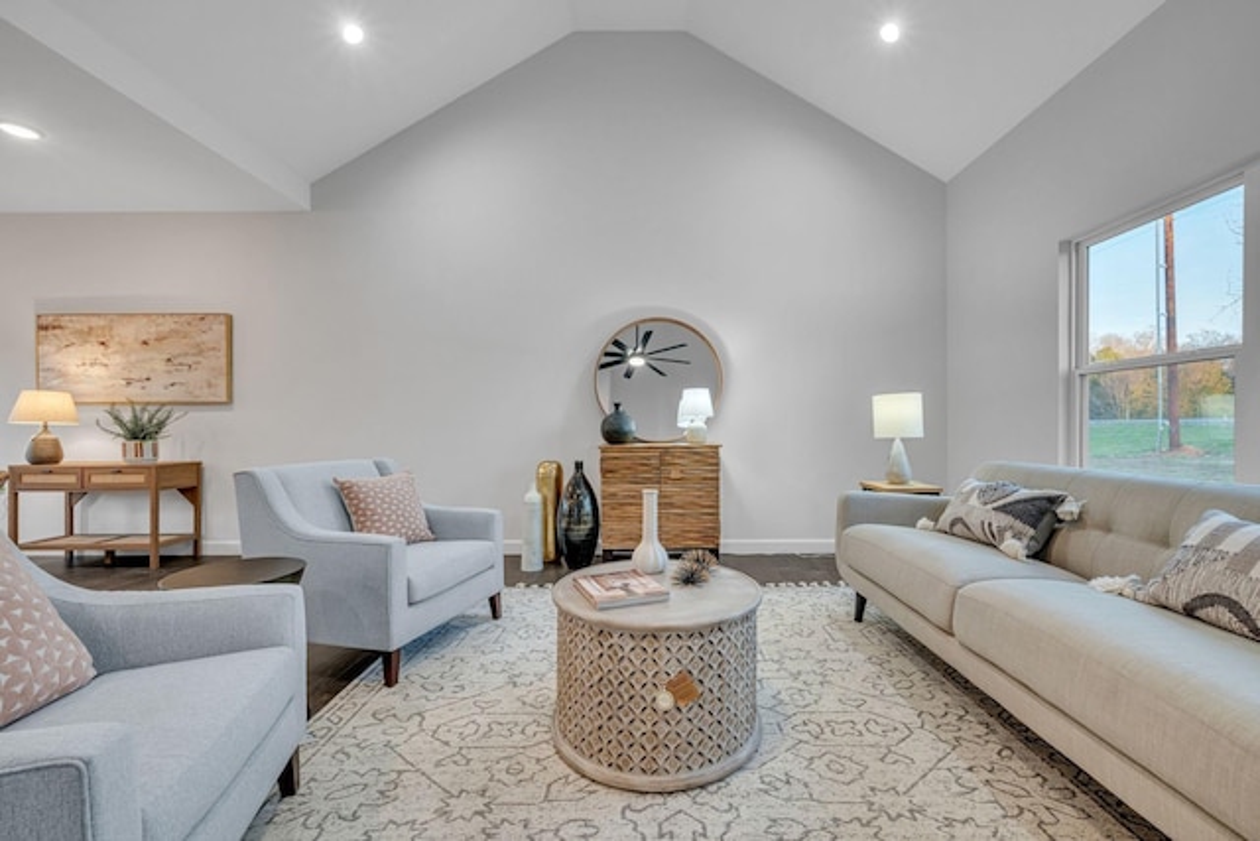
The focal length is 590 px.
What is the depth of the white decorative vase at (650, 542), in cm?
201.6
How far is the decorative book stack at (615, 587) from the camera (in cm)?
178.4
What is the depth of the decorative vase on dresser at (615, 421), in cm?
402.3
